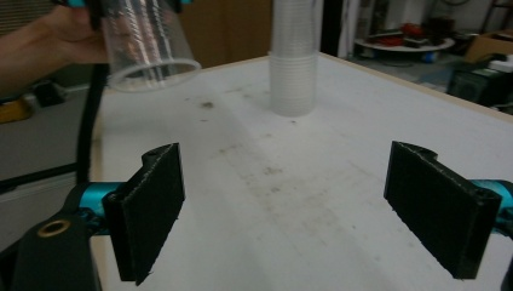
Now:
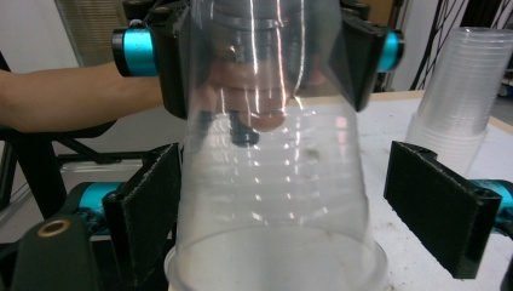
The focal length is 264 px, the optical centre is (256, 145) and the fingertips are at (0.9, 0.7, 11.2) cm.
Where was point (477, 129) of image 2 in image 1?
[310, 50]
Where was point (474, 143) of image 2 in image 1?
[311, 61]
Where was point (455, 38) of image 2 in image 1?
out of view
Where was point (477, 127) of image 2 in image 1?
[309, 49]
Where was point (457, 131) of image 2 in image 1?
[298, 54]
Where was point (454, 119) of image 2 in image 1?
[294, 46]
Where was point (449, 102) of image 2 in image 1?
[287, 34]
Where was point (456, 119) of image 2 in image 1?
[295, 45]
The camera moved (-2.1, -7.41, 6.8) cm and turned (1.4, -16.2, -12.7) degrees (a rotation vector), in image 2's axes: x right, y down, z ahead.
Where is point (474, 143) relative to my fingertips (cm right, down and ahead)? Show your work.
In image 1: (311, 61)
Lens distortion: small
Corrected for the turn = (311, 61) rotated by (-1.4, 16.2, 12.7) degrees = (414, 83)
Disparity in x = 414 - 474 = -60 px
Pixels from centre = 414 - 256 = 158 px
Depth = (focal length × move right - pixels from centre × move ahead) / disparity = (264 × (-2.1) - 158 × 6.8) / (-60) = (-554.4 - 1074.4) / (-60) = -1628.8 / (-60) = 27.1 cm
Right of the camera ≈ 22.7 cm
Down from the camera ≈ -0.1 cm
Offset = (right, down, depth) - fingertips = (22.7, -0.1, 27.1) - (0.9, 0.7, 11.2) = (21.8, -0.8, 15.9) cm
Between the fingers? no
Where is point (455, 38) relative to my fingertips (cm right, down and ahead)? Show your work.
In image 1: out of view, so can't triangulate
Depth by eye ≈ 24.5 cm
Right of the camera ≈ 18.7 cm
Down from the camera ≈ -10.0 cm
Offset = (right, down, depth) - fingertips = (18.7, -10.0, 24.5) - (0.9, 0.7, 11.2) = (17.8, -10.7, 13.3) cm
Between the fingers? no
